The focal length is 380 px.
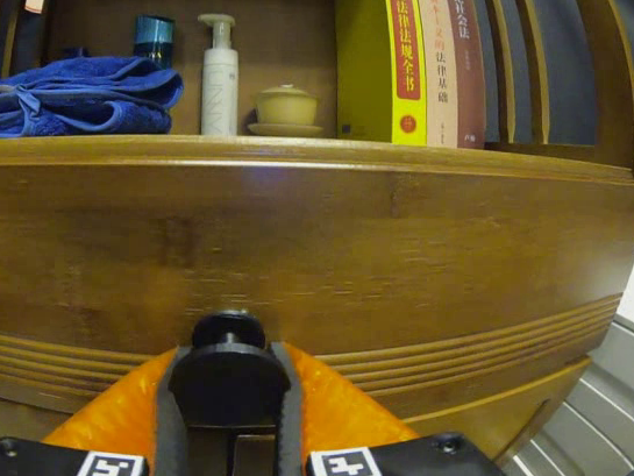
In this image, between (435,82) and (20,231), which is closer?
(20,231)

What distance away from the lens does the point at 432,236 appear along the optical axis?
6.30 inches

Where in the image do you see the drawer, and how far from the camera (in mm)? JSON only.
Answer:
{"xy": [222, 260], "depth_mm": 140}

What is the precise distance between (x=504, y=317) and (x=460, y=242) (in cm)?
6.6

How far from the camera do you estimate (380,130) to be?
0.385 meters

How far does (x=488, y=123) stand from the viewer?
0.384 m

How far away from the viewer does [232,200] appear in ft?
0.438

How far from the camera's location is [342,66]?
48.8cm

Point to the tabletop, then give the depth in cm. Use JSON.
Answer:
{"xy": [222, 149], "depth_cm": 13.0}

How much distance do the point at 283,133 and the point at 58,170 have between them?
356 mm

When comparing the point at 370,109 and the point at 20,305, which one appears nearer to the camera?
the point at 20,305

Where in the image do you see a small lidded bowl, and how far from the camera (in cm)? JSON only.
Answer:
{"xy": [285, 109], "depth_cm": 43.6}

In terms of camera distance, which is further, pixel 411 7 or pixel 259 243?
pixel 411 7

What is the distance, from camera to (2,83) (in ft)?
0.737

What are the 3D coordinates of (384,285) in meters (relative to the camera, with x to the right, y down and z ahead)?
(0.029, 0.023, 0.162)

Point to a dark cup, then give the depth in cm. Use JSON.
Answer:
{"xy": [154, 37], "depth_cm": 40.3}

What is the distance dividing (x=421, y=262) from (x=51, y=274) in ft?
0.508

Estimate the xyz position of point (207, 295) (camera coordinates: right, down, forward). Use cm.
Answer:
(-4.2, 2.6, 14.3)

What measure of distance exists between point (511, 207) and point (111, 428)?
18.6 centimetres

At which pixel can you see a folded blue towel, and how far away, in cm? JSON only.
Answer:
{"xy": [64, 98], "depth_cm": 20.1}

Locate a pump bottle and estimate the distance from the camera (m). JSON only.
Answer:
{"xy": [219, 77], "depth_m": 0.448}

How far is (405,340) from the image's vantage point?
6.88 inches

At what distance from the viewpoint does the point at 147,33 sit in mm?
398
